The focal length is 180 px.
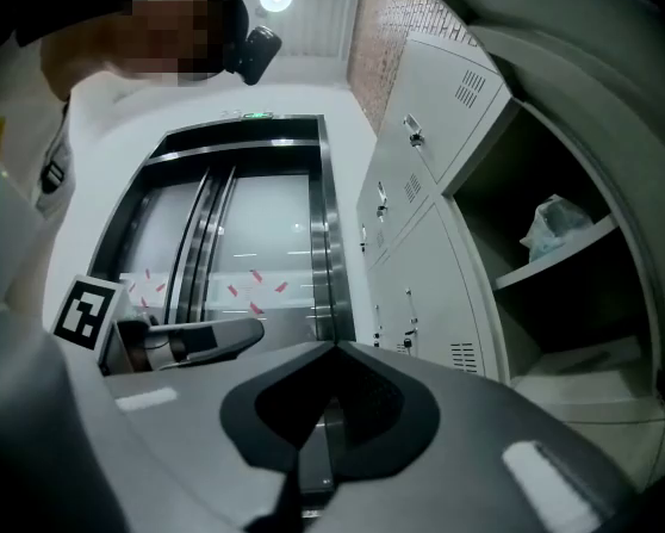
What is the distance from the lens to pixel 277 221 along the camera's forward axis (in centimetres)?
125.5

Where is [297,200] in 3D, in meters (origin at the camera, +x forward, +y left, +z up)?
(1.341, 0.277, 0.511)

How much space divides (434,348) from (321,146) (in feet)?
5.039

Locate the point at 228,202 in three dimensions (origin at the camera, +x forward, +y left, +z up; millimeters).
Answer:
(1288, 846, 511)

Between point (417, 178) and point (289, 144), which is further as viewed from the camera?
point (289, 144)

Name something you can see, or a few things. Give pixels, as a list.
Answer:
- bag (554,229)

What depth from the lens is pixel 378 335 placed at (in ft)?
2.402

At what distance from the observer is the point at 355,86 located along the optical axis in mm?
1813

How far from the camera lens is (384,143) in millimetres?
576

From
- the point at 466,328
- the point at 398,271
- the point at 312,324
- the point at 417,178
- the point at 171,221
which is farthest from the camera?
the point at 171,221

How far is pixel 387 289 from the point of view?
0.659m

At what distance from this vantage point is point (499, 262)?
336 millimetres

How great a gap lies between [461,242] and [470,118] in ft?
0.785

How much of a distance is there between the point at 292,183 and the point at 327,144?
435 millimetres

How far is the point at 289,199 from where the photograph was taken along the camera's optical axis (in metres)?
1.340

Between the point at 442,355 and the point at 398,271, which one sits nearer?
the point at 442,355

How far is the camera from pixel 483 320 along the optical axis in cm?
25.6

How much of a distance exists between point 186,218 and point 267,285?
31.09 inches
